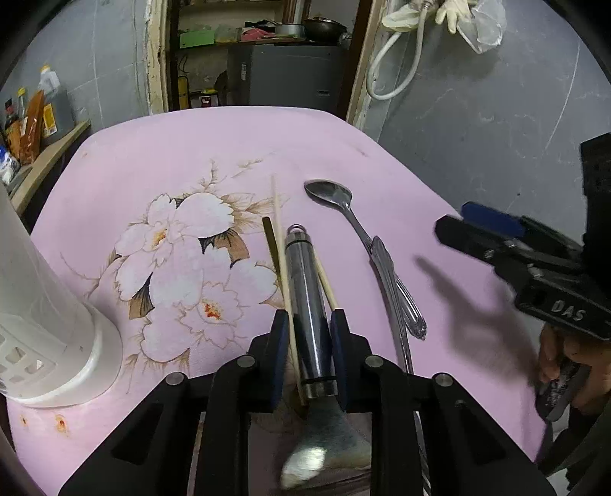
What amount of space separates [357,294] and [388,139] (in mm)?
913

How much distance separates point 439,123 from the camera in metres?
0.590

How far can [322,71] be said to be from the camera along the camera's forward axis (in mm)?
898

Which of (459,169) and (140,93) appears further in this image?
(459,169)

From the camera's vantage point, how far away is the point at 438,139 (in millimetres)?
620

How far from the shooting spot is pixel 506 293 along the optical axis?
0.162m

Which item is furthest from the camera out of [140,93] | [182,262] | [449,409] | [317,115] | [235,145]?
[140,93]

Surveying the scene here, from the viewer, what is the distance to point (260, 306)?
132 mm

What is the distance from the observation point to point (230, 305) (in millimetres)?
128

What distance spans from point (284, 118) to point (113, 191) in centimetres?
26.0

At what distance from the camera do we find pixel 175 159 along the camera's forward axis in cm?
20.9

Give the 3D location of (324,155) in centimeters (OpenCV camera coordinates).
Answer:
(2.1, -11.6, 25.0)

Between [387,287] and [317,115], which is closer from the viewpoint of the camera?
[387,287]

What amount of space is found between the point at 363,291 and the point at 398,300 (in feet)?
0.078

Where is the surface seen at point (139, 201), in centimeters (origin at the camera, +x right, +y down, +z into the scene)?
(-15.0, -5.0, 16.8)

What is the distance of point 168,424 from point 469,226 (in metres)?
0.163

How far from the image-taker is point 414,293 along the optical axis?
0.494 feet

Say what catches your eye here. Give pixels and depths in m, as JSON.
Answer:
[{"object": "pale chopstick", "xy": [281, 245], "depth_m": 0.163}, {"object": "pink floral tablecloth", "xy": [172, 160], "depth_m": 0.208}, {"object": "metal spoon", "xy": [366, 245], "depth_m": 0.171}]
